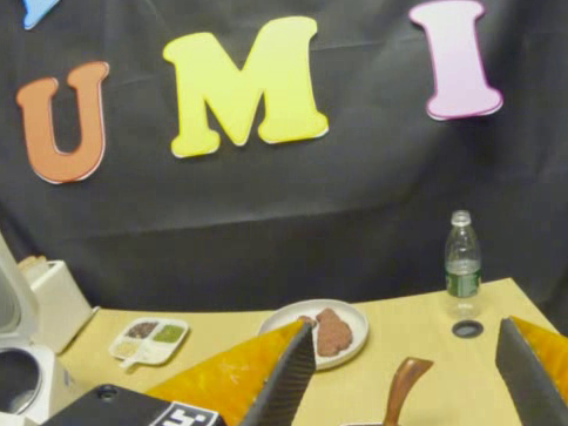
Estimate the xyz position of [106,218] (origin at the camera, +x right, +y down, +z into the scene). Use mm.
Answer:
(-455, 26, 877)

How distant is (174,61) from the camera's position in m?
0.79

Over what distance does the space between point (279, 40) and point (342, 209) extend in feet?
1.45

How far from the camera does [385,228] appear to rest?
80.1cm

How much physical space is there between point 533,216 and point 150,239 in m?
0.91

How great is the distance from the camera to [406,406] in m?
0.44

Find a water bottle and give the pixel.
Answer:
(460,266)

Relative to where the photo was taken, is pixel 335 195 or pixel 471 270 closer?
pixel 471 270

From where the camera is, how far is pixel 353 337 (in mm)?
617

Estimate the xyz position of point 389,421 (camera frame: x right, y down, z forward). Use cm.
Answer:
(8.5, 24.2, 31.8)

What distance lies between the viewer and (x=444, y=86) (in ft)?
2.29

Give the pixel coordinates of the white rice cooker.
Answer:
(2, 378)

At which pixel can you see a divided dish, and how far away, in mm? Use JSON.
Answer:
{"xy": [150, 337], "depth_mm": 723}

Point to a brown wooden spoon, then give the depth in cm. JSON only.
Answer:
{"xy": [392, 414], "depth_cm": 32.0}

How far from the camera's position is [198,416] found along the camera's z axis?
8.3cm

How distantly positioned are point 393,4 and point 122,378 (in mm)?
1031

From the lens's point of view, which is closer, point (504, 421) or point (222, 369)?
point (222, 369)

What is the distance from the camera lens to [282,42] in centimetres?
75.4

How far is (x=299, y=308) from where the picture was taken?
0.73 metres

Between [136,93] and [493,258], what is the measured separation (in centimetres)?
94.9

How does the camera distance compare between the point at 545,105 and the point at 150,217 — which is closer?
the point at 545,105
